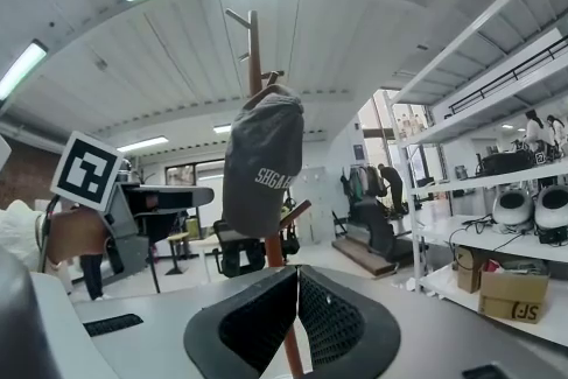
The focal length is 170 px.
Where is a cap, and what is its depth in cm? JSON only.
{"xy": [264, 148], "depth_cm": 24.8}
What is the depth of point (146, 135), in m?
2.972
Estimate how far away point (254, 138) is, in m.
0.248
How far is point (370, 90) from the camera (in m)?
2.517
